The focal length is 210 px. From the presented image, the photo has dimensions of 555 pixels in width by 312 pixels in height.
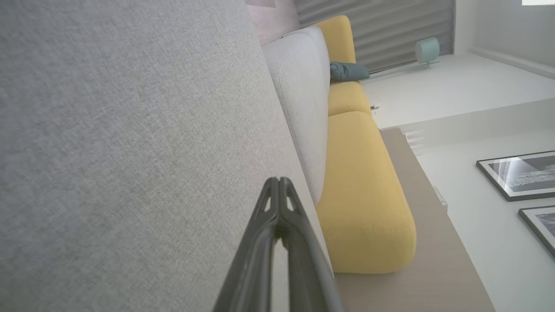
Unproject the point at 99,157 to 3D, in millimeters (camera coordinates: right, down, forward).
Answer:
(-95, -4, 110)

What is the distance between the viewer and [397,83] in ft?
8.866

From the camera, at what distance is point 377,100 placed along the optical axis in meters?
2.442

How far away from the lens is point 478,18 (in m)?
2.686

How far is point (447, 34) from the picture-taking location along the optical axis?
9.587 feet

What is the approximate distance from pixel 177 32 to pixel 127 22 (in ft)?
0.151

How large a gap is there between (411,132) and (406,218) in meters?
1.399

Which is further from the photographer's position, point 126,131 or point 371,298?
point 371,298

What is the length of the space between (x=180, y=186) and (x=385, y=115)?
2319mm

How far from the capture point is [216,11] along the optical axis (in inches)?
9.36

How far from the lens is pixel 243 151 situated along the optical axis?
0.778ft

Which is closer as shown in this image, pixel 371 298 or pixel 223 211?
pixel 223 211

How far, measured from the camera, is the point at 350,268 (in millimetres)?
889

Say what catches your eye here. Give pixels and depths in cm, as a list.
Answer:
- yellow cushion (364, 195): 87.4 cm

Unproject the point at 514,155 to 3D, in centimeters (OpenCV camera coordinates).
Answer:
(175.4, -6.7, 147.8)

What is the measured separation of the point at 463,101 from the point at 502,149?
540 millimetres

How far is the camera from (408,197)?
3.896ft

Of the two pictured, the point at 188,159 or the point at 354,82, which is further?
the point at 354,82
